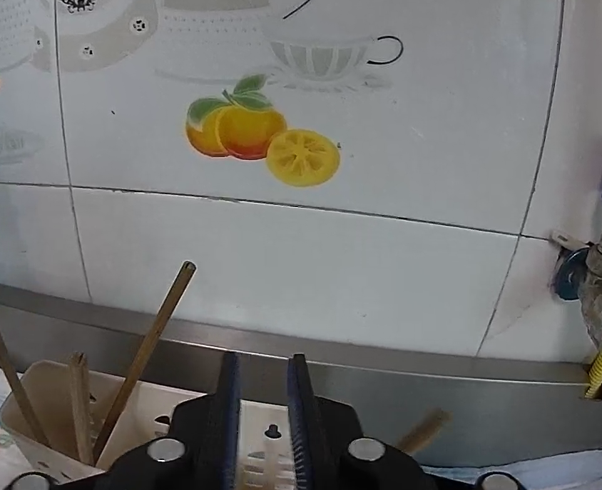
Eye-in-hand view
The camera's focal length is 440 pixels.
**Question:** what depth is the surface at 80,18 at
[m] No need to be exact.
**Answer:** 0.24

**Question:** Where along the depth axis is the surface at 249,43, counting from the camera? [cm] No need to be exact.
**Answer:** 24

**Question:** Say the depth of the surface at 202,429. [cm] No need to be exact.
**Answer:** 9

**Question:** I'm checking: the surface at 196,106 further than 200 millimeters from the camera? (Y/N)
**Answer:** Y.

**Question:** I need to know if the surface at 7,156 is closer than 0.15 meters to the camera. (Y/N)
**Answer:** N.

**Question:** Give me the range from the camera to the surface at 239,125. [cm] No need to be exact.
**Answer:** 27

